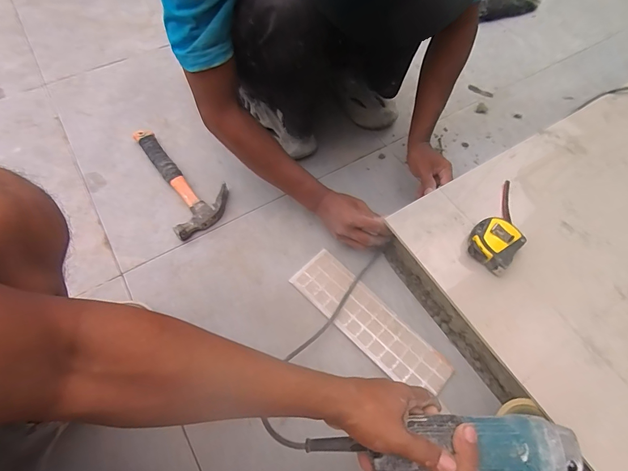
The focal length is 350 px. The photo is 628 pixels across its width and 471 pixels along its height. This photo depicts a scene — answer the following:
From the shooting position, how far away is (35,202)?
0.864ft

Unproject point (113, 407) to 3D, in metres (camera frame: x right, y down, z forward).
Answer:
(-0.142, 0.122, 0.250)

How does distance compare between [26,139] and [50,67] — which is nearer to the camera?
[26,139]

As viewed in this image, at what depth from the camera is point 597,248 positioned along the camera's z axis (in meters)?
0.568

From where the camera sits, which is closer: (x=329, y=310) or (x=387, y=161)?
(x=329, y=310)

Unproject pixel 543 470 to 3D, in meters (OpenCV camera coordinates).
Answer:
(0.235, 0.240, 0.361)

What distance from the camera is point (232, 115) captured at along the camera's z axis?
0.531 m

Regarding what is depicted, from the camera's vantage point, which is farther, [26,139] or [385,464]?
[26,139]

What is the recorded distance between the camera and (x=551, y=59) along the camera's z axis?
3.229 feet

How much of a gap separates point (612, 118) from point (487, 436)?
2.283 feet

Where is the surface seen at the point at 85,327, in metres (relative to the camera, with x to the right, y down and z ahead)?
(-0.154, 0.062, 0.238)

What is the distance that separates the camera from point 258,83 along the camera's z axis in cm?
54.0

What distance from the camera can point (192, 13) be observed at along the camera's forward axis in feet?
1.427

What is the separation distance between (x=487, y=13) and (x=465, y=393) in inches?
40.38

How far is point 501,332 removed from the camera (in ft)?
1.656

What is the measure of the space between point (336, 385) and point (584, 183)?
595 millimetres

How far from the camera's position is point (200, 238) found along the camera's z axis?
67.0 centimetres

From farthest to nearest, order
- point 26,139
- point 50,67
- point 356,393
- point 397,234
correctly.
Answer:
1. point 50,67
2. point 26,139
3. point 397,234
4. point 356,393

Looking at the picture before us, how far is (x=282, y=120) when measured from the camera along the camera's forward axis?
700mm

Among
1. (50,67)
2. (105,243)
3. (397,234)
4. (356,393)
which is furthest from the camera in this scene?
(50,67)

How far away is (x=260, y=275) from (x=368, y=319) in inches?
7.99

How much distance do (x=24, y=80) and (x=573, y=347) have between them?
1206 millimetres

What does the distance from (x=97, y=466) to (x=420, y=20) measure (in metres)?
0.884
